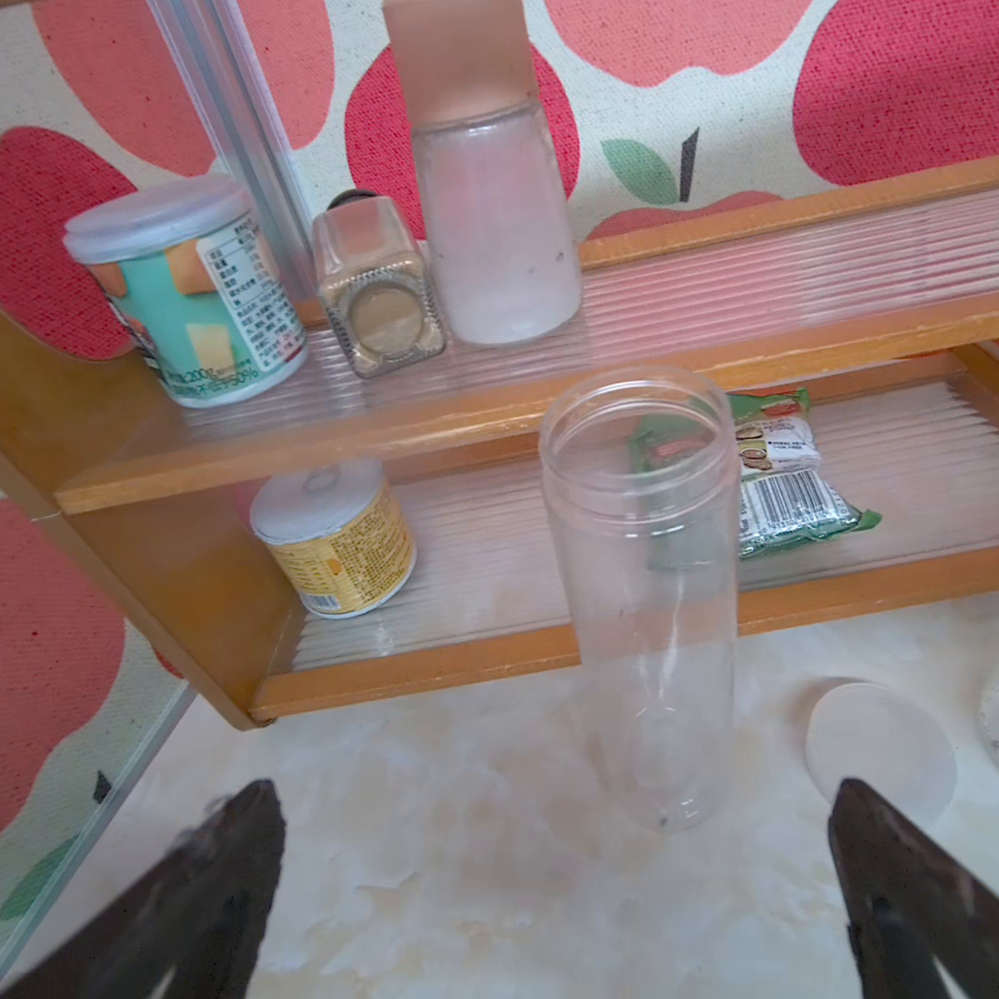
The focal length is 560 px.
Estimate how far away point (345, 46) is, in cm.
39.3
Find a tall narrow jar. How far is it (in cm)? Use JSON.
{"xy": [638, 596], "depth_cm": 15.2}
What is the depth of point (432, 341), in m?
0.238
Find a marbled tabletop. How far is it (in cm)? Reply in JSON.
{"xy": [461, 864], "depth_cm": 23.9}
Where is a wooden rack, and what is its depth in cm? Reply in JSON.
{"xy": [375, 438], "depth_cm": 19.7}
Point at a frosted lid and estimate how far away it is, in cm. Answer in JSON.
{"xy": [882, 752], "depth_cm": 24.3}
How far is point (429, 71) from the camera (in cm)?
18.9
